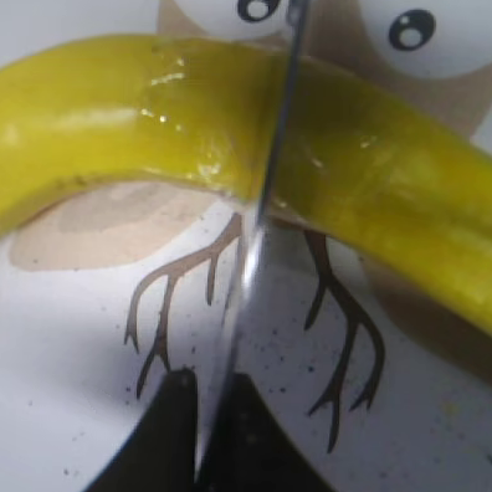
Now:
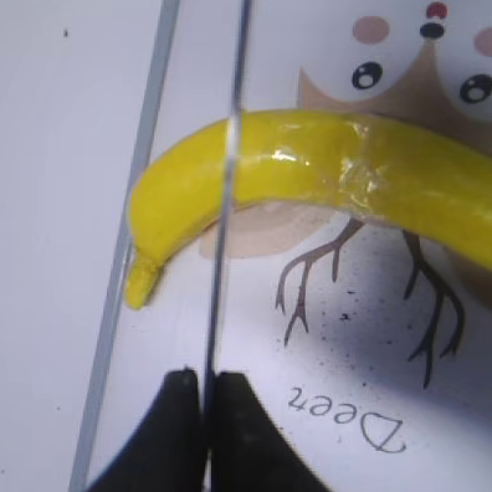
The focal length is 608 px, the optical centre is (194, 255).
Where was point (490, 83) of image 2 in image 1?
[430, 23]
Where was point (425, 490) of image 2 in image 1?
out of view
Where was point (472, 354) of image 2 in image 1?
[393, 406]
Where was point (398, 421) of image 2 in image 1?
out of view
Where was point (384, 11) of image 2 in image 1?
out of view
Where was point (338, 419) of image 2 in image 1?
out of view
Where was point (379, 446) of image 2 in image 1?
out of view
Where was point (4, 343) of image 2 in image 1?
out of view
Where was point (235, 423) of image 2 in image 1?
on the gripper
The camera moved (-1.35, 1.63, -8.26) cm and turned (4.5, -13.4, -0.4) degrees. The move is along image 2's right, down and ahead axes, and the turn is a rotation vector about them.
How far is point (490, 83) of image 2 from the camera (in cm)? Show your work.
In image 1: (430, 23)
Lens distortion: small
With the camera's turn undone = (430, 23) rotated by (-4.5, 13.4, 0.4) degrees = (605, 53)
Disparity in x = 605 - 490 = 115 px
Pixels from centre = 605 - 194 = 411 px
Depth = (focal length * move right - pixels from centre * move ahead) / disparity = (608 * (-1.35) - 411 * (-8.26)) / 115 = (-820.8 - (-3394.86)) / 115 = 2574.06 / 115 = 22.4 cm
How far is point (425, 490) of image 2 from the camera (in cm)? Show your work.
In image 1: out of view, so can't triangulate
Estimated depth ≈ 23.3 cm
